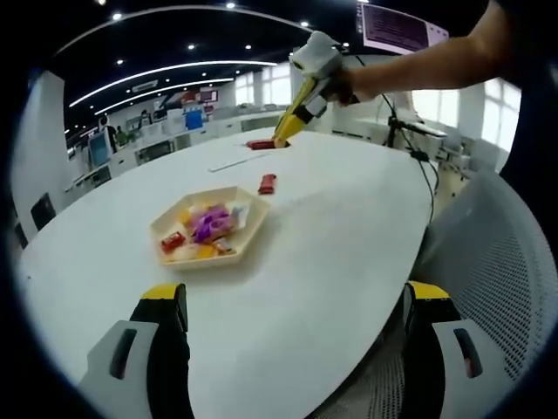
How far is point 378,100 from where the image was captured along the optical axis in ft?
11.588

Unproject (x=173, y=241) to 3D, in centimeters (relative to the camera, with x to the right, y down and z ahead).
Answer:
(-18.8, 5.3, 25.0)

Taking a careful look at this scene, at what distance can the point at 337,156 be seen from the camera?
64.7cm

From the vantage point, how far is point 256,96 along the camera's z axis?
5447 mm

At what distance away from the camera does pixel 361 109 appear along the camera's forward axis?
399.0 cm

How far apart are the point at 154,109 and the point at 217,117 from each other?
369.4 centimetres

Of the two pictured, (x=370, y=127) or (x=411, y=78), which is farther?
(x=370, y=127)

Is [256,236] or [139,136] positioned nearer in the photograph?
[256,236]

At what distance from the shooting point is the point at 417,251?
0.242m

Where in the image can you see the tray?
(248, 230)

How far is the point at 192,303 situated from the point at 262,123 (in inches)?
134.89

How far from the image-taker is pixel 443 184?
2075 mm

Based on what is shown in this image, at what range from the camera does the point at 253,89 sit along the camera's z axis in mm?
5355

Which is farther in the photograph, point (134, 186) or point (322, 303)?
point (134, 186)

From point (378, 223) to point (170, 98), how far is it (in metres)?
7.432

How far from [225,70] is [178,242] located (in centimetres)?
712.2

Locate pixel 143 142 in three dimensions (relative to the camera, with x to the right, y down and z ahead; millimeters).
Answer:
(-1831, -809, 1629)

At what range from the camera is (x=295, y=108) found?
280 millimetres
